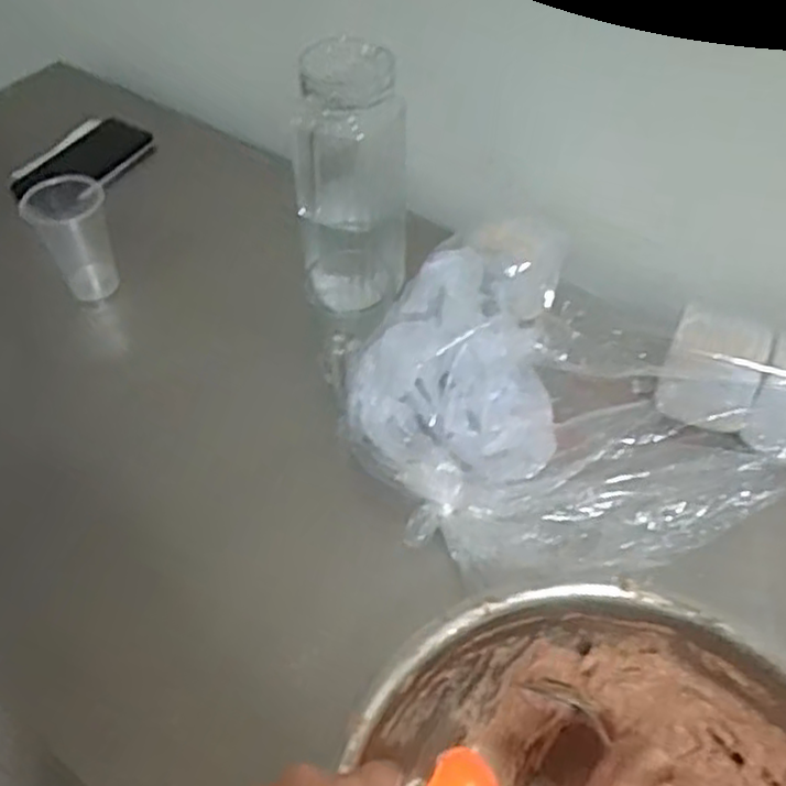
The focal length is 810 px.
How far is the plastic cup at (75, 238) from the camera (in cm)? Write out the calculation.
Opposite edges: (39, 183), (113, 294)
Actual size ≈ 13.2 cm
Size in the image = √((113 − 39)² + (294 − 183)²) = 133 px
Depth = focal length × actual size ÷ size in the image = 810 × 13.2 ÷ 133 = 80.4 cm
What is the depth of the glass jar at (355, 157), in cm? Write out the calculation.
Opposite edges: (346, 35), (346, 314)
Actual size ≈ 23.7 cm
Size in the image = 314 − 35 = 279 px
Depth = focal length × actual size ÷ size in the image = 810 × 23.7 ÷ 279 = 68.8 cm
